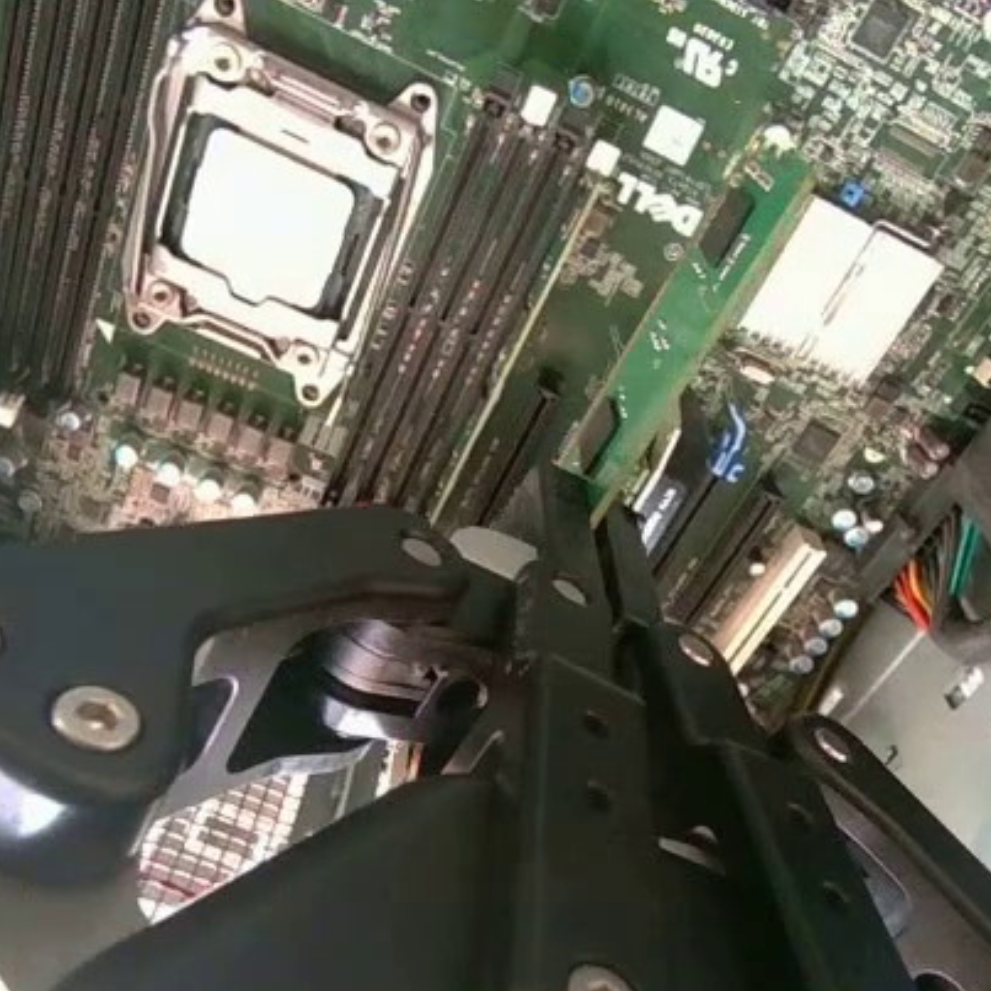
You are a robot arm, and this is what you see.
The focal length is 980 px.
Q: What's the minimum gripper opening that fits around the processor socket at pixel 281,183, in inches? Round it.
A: 3 in
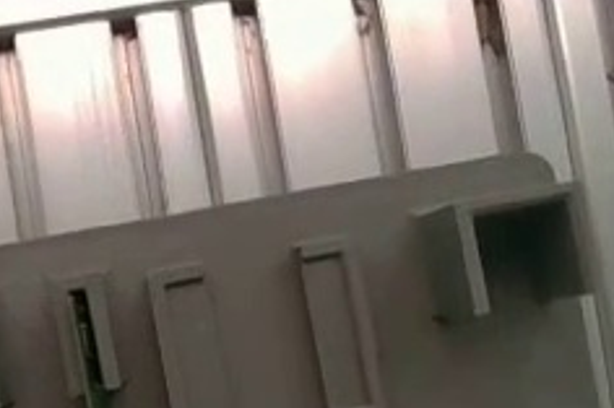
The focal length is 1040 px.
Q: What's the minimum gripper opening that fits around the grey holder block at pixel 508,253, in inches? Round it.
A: 2 in
